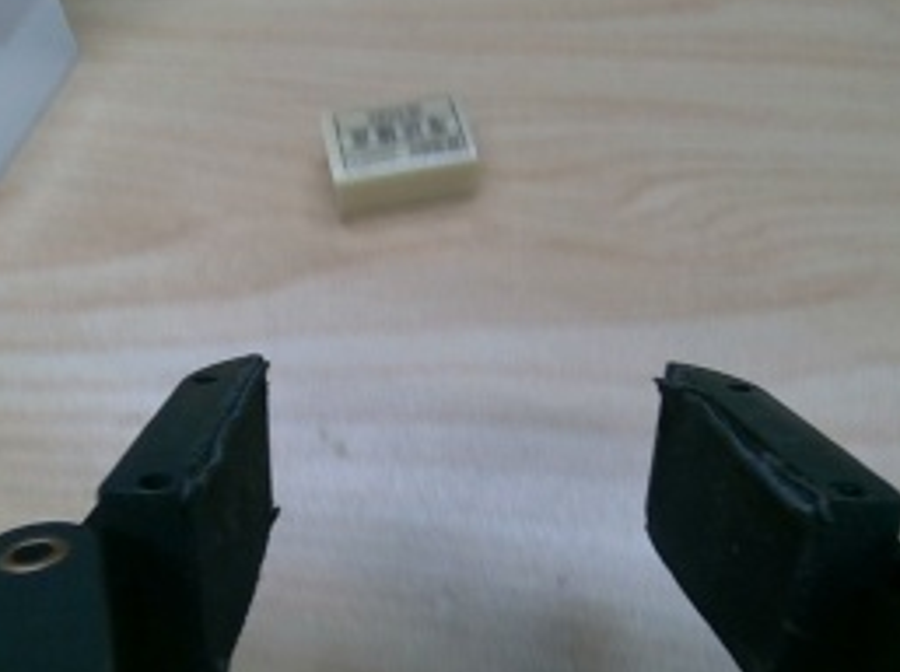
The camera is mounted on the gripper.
**depth from camera for the block at (x=400, y=148)
Use centimetres.**
16.9 cm.

**Determine the physical width of the block at (x=400, y=148). Use centimetres.**
3.2 cm.

